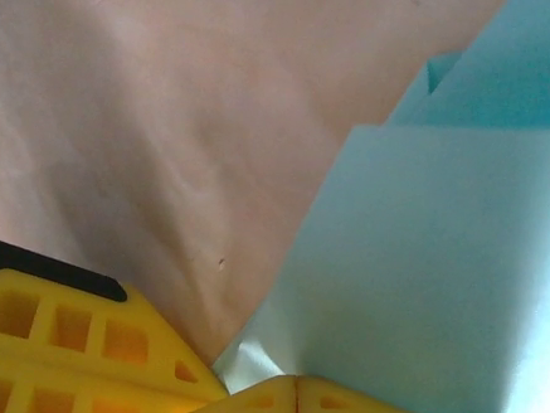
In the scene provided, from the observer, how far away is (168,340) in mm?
114

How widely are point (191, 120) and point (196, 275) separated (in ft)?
0.114

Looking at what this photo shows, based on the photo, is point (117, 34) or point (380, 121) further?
point (117, 34)

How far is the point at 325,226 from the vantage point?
0.082m

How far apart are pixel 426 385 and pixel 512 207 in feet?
0.102

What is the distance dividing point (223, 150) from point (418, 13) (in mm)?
45

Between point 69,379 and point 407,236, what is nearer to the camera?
point 407,236

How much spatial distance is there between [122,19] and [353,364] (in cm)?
8.5

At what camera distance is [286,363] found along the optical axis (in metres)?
0.093

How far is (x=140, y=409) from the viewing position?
0.319ft

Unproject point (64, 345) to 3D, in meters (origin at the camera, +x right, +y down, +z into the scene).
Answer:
(-0.046, 0.030, 0.109)

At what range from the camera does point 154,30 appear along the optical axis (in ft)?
0.334

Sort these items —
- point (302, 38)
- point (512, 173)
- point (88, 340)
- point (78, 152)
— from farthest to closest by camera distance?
point (78, 152), point (88, 340), point (302, 38), point (512, 173)

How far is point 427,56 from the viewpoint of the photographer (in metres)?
0.067

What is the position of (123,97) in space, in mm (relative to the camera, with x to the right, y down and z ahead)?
(-34, -25, 114)

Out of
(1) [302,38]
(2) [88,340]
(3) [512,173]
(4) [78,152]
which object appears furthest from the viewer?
(4) [78,152]

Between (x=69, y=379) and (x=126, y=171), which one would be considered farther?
(x=126, y=171)

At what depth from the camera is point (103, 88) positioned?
0.119 metres

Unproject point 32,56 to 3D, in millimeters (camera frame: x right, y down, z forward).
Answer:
(-66, -41, 137)

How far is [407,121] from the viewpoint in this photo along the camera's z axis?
0.226 feet

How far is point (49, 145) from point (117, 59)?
4.5 cm

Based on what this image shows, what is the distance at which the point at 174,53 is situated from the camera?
0.099m
